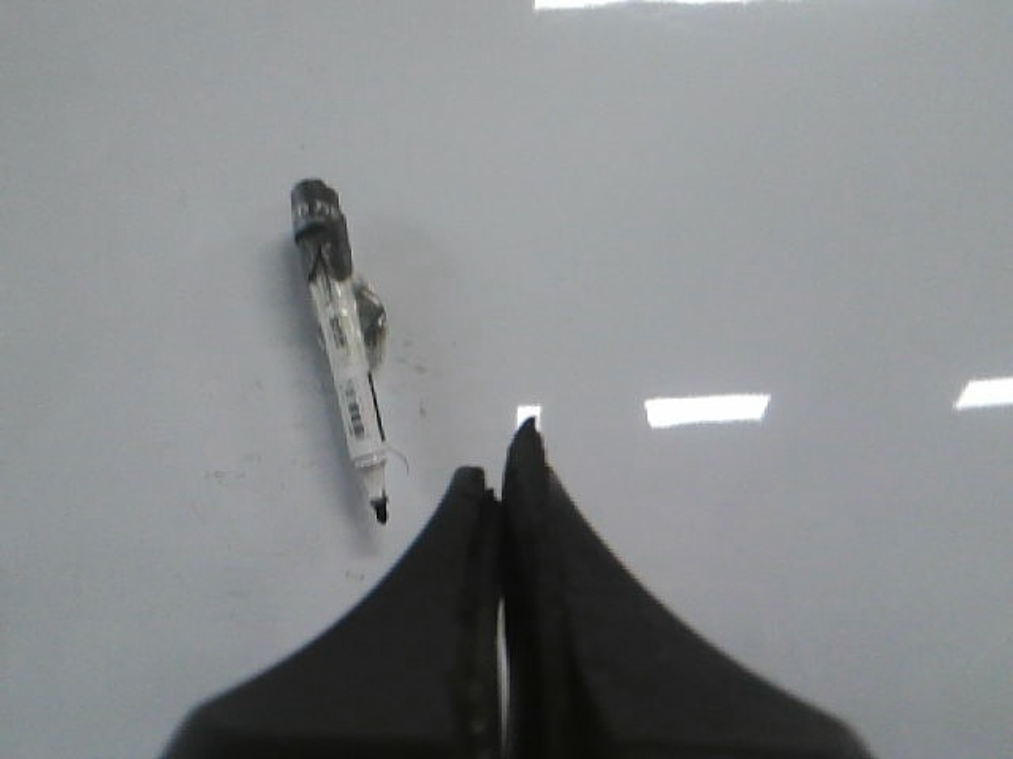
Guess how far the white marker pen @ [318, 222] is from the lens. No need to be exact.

312 millimetres

